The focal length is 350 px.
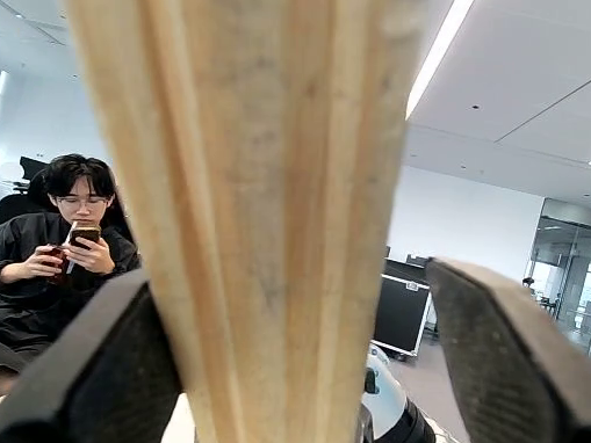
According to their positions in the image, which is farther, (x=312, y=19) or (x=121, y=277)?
(x=121, y=277)

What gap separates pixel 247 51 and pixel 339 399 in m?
0.073

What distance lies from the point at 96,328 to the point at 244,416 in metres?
0.038

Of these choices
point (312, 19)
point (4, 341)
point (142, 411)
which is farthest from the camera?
point (4, 341)

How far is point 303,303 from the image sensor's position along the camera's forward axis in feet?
0.217

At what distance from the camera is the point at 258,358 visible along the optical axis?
72 millimetres

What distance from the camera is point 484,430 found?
6.4cm

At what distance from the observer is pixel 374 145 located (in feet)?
0.173

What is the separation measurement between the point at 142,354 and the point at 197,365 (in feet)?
0.039

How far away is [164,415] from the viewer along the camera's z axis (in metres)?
0.075

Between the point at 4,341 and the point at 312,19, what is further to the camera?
the point at 4,341

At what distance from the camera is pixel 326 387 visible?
0.078 meters

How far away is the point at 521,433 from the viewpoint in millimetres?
53

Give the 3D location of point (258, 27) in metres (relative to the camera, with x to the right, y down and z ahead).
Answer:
(-0.005, -0.024, 0.045)

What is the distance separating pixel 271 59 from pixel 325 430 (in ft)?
0.268

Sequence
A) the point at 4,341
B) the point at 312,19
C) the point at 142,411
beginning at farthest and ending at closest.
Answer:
1. the point at 4,341
2. the point at 142,411
3. the point at 312,19

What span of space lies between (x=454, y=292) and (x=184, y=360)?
2.39 inches

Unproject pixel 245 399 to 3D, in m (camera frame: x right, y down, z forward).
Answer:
(-0.011, 0.039, 0.076)

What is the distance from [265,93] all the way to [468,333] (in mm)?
62

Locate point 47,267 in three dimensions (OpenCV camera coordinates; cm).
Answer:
(-71.7, 13.3, 104.0)

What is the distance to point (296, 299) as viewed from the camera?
65mm

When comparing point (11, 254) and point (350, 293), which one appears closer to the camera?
point (350, 293)

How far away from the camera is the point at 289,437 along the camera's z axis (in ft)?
0.271
